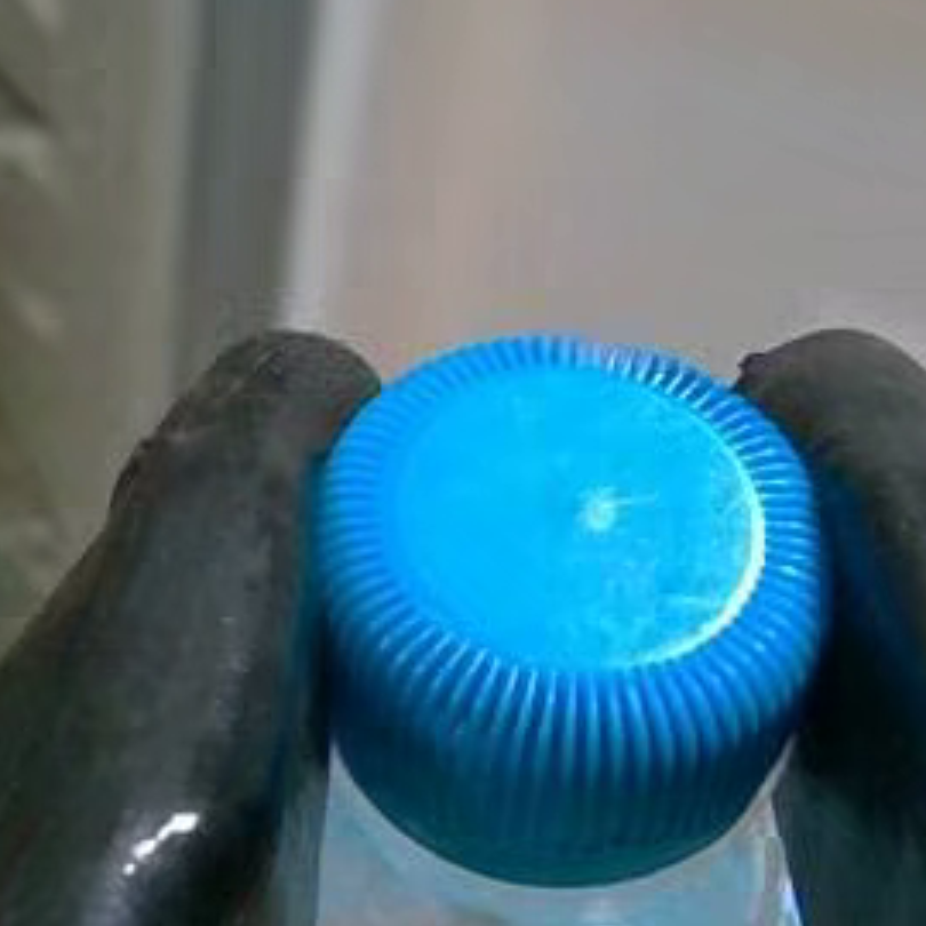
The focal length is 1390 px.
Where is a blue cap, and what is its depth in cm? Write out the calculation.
Location: (567, 533)
Endpoints: (571, 341), (571, 883)
Apparent size = 883 - 341 = 542 px
Actual size ~ 3.1 cm
Distance = focal length * actual size / apparent size = 1390 * 3.1 / 542 = 8.0 cm
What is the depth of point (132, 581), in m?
0.067
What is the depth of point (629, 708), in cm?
7.0
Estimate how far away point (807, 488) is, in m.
0.080
